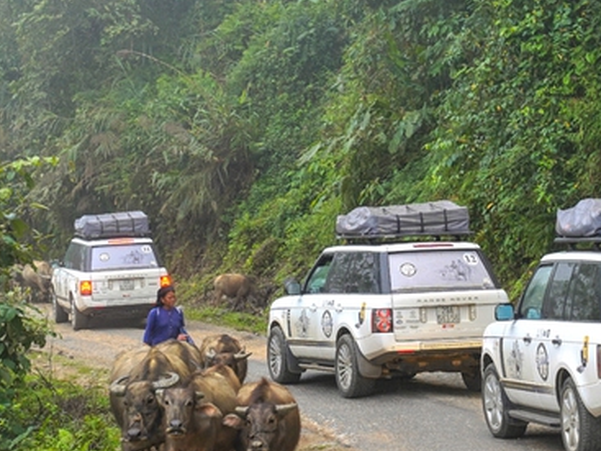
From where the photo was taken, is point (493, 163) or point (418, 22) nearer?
point (493, 163)

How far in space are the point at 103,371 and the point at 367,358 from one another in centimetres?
566

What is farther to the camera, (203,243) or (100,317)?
(203,243)

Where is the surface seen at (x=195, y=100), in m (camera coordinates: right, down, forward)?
(-2.97, -3.54, 37.40)

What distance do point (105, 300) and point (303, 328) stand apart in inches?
401

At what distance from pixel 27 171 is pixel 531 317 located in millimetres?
5917

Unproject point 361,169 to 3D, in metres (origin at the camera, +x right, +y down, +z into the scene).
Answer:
(1.31, -1.20, 28.16)

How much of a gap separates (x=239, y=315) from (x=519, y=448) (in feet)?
55.3

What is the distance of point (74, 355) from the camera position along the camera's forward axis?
22600 mm

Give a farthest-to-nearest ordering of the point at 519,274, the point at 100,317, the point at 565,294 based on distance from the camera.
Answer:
1. the point at 100,317
2. the point at 519,274
3. the point at 565,294

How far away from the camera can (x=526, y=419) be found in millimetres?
12050

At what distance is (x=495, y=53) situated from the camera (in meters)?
22.5

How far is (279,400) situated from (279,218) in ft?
75.6

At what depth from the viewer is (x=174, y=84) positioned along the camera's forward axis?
40.6 m

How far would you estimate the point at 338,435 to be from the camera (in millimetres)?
13412

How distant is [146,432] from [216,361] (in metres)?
3.30

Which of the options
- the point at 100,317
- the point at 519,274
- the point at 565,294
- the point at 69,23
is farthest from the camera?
the point at 69,23

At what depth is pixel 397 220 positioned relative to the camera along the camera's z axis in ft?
53.8

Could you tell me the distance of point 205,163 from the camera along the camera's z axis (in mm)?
35958

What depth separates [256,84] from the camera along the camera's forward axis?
38118 millimetres

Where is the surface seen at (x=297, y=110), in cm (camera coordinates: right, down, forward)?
(-9, -319, 3648)

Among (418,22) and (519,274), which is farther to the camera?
(418,22)

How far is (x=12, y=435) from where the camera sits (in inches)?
567
